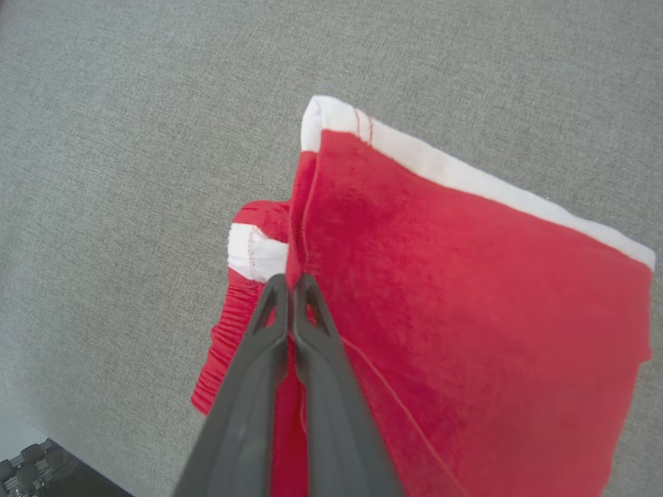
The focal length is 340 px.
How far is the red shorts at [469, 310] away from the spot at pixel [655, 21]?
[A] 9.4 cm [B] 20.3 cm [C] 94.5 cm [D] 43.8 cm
[B] 20.3 cm
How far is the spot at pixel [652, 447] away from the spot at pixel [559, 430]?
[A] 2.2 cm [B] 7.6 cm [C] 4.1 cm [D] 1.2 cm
[C] 4.1 cm
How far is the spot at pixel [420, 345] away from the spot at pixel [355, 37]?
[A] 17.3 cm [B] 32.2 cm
[A] 17.3 cm
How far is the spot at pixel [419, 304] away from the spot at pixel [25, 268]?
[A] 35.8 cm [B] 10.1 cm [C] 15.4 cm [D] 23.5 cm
[D] 23.5 cm
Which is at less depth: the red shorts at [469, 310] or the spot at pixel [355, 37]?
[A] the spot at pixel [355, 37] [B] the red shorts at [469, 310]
[B] the red shorts at [469, 310]
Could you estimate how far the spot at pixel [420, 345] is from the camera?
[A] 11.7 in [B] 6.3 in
[B] 6.3 in
